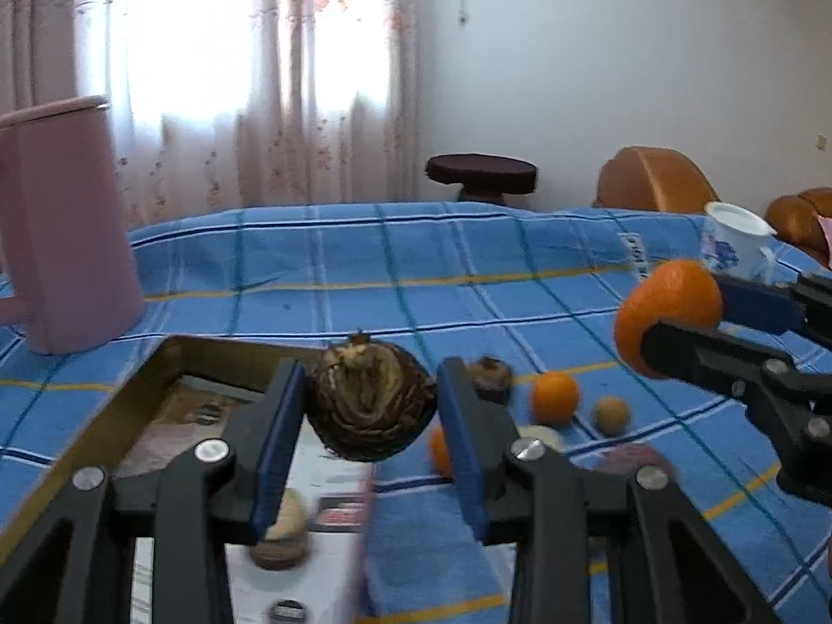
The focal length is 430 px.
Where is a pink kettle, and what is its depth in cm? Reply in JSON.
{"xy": [67, 249], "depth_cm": 29.0}
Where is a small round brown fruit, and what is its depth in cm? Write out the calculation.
Pixel: (369, 394)
Edge pixels: (318, 361), (416, 438)
Apparent size = √((416 − 318)² + (438 − 361)²) = 125 px
Actual size ≈ 3.6 cm
Distance from the camera = focal length × actual size / apparent size = 430 × 3.6 / 125 = 12.4 cm
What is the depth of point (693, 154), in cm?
194.9
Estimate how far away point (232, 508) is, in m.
0.07
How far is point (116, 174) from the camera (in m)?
0.34
